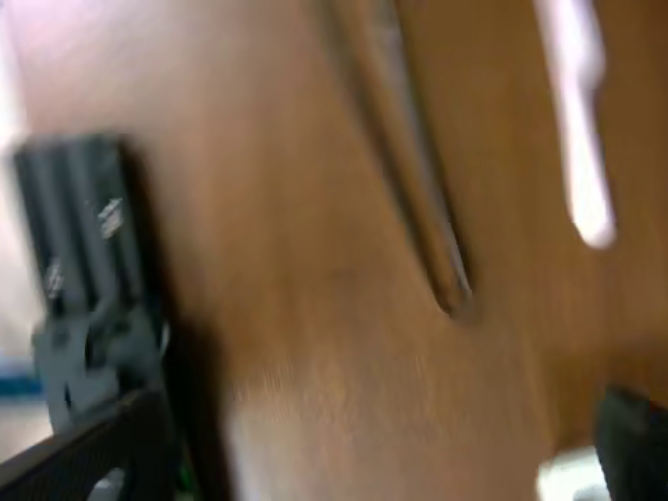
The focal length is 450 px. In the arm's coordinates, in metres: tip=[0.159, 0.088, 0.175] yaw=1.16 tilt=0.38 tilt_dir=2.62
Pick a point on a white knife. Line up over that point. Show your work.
White knife: pixel (581, 125)
Going straight down, the gripper lands at: (370, 283)
Gap right in the image ≈ 0.131 m
Gap up in the image ≈ 0.098 m
Image right, in the arm's axes = (cos(yaw), sin(yaw)) = (cos(1.16), sin(1.16)) = (0.399, 0.917)
Image up, in the arm's axes = (-sin(yaw), cos(yaw)) = (-0.917, 0.399)
Move = gap right × image right + gap up × image up = 0.131 × (0.399, 0.917) + 0.098 × (-0.917, 0.399) = (-0.038, 0.159) m
Goal = tip + move = (0.159, 0.088) + (-0.038, 0.159) = (0.121, 0.247) m
Distance to move = √((-0.038)² + 0.159²) = 0.163 m
Already lined up (within 0.02 m)? 0.163 ≥ 0.02, so no
